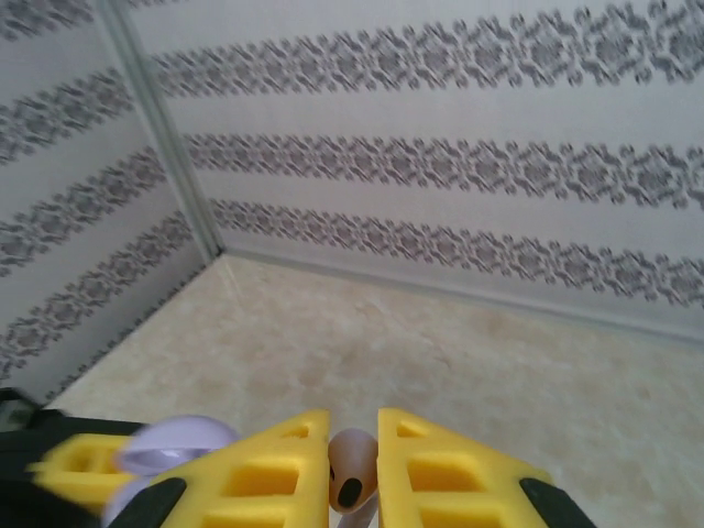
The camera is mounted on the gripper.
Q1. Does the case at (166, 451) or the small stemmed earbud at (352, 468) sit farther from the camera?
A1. The case

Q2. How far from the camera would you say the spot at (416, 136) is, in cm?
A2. Roughly 57.2 centimeters

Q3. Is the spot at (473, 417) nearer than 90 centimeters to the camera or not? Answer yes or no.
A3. Yes

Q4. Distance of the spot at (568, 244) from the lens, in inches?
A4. Roughly 21.9 inches

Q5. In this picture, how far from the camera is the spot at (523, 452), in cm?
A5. Roughly 45.7 centimeters

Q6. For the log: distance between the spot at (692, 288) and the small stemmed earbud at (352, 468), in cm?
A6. Roughly 59.3 centimeters

